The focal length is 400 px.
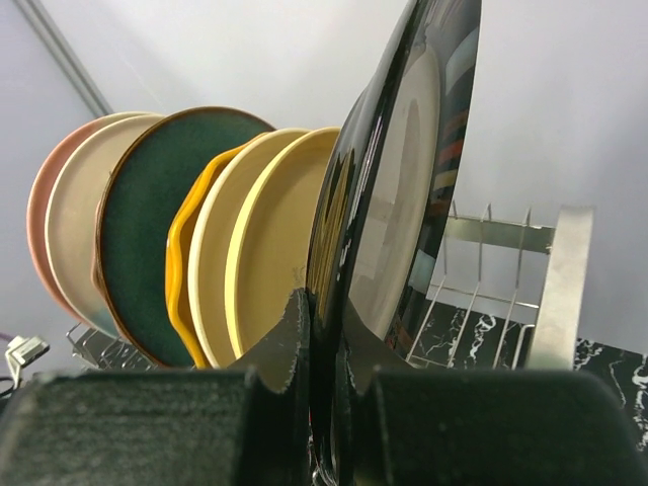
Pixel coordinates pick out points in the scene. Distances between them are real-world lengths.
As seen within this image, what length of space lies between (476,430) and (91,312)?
13.55 inches

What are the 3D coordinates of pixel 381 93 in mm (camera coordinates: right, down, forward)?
(13, -38, 97)

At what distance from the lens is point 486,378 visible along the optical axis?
0.108 ft

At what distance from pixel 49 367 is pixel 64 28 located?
0.70 m

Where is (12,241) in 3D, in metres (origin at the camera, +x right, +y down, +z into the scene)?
(-0.621, -0.012, 0.772)

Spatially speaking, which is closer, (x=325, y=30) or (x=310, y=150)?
(x=310, y=150)

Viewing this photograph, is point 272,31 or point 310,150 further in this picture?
point 272,31

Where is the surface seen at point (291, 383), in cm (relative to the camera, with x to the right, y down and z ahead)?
(-0.7, 2.4, 7.0)

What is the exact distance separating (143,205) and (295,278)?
0.12 meters

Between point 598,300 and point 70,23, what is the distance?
98.6cm

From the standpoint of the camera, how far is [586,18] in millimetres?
341

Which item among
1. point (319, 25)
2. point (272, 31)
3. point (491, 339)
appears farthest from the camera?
point (491, 339)

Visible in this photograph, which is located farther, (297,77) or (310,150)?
(297,77)

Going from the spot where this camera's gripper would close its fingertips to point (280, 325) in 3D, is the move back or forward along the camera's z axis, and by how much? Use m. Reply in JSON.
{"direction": "back", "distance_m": 0.044}

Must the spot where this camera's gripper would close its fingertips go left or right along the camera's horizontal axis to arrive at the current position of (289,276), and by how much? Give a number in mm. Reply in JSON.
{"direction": "left", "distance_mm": 23}

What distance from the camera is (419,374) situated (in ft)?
0.11

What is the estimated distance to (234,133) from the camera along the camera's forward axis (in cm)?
31.5

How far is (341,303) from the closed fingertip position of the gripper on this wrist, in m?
0.05

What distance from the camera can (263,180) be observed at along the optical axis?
22.0 centimetres

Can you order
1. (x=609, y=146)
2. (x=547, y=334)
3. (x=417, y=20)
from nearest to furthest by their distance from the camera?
1. (x=417, y=20)
2. (x=547, y=334)
3. (x=609, y=146)

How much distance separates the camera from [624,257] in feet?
1.58

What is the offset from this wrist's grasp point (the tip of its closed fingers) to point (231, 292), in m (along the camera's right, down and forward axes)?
(-0.048, 0.004, 0.057)

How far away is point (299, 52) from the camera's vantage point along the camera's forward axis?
511 millimetres

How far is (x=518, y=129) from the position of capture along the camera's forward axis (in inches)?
17.22

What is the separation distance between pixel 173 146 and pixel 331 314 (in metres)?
0.23

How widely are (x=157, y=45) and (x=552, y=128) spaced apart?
23.36 inches

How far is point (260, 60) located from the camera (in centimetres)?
55.2
